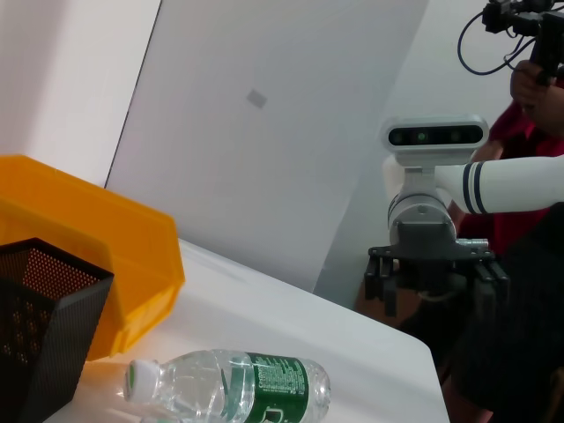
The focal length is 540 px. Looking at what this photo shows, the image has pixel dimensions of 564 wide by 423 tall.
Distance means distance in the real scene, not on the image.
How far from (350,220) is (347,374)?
90.38 inches

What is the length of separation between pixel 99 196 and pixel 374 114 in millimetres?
474

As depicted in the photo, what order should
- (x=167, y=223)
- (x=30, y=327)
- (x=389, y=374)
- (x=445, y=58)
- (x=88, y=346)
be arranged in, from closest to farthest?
(x=30, y=327) → (x=88, y=346) → (x=167, y=223) → (x=389, y=374) → (x=445, y=58)

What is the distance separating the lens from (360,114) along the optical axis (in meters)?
0.86

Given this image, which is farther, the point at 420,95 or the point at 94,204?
the point at 420,95

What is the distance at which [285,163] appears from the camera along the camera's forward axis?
2.901 feet

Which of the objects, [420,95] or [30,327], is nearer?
[30,327]

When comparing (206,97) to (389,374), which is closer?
(389,374)

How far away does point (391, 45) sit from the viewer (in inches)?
32.79

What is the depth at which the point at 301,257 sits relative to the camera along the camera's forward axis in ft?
2.98

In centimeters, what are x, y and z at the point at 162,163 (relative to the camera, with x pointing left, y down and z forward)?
(19.3, -8.6, 91.4)

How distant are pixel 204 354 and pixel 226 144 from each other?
0.50 m

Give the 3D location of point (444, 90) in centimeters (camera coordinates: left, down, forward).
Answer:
(-80.3, -59.0, 257.6)

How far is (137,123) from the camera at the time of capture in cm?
90.9

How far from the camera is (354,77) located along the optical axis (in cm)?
84.8

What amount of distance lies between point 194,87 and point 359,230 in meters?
2.13

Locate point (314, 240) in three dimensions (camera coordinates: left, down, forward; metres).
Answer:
(-0.064, 0.044, 0.900)

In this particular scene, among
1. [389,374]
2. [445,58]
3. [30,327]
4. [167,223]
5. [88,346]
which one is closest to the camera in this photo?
[30,327]

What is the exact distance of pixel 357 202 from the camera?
2.88 metres

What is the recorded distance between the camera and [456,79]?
8.385 ft

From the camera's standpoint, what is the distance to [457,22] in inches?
98.69

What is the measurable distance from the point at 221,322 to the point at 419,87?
2217 mm

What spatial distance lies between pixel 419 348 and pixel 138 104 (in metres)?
0.60
